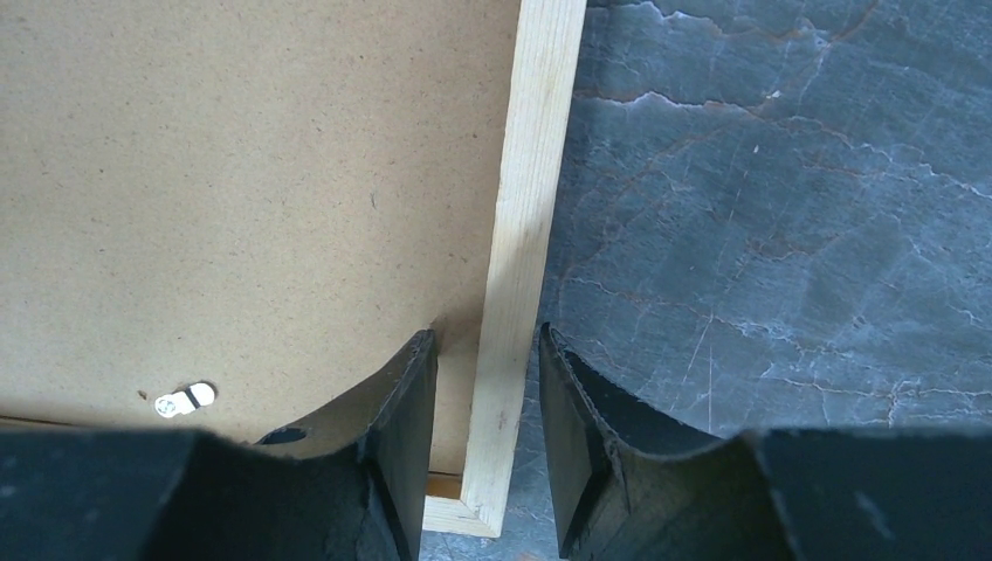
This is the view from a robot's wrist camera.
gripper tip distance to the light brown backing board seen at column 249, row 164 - 3.3 inches
